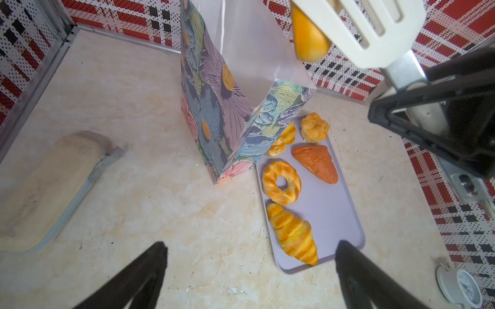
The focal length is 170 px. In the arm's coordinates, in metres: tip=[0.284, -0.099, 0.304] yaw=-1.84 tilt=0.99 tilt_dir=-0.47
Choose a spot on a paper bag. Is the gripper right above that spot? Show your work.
Paper bag: pixel (214, 112)
Where the gripper would land: (206, 253)
Offset right in the picture ≈ -0.022 m (measured parallel to the ground, though from here the point appears right of the landing spot)
Offset up in the picture ≈ 0.174 m
Picture right, in the arm's axes = (cos(yaw), sin(yaw)) = (cos(-1.84), sin(-1.84)) = (-0.266, -0.964)
Picture up, in the arm's axes = (-sin(yaw), cos(yaw)) = (0.964, -0.266)
Move = offset right × picture right + offset up × picture up = -0.022 × (-0.266, -0.964) + 0.174 × (0.964, -0.266) = (0.174, -0.025) m
New position = tip + move = (0.284, -0.099) + (0.174, -0.025) = (0.458, -0.124) m
Length of the move = √(0.174² + (-0.025)²) = 0.176 m
Lined up (within 0.02 m)? 0.176 ≥ 0.02, so no
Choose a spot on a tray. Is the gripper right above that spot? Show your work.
Tray: pixel (331, 214)
Where the gripper would land: (206, 253)
Offset right in the picture ≈ 0.315 m
Offset up in the picture ≈ 0.083 m
Picture right, in the arm's axes = (cos(yaw), sin(yaw)) = (cos(-1.84), sin(-1.84)) = (-0.266, -0.964)
Picture up, in the arm's axes = (-sin(yaw), cos(yaw)) = (0.964, -0.266)
Move = offset right × picture right + offset up × picture up = 0.315 × (-0.266, -0.964) + 0.083 × (0.964, -0.266) = (-0.004, -0.326) m
New position = tip + move = (0.284, -0.099) + (-0.004, -0.326) = (0.280, -0.425) m
Length of the move = √((-0.004)² + (-0.326)²) = 0.326 m
Lined up (within 0.02 m)? 0.326 ≥ 0.02, so no
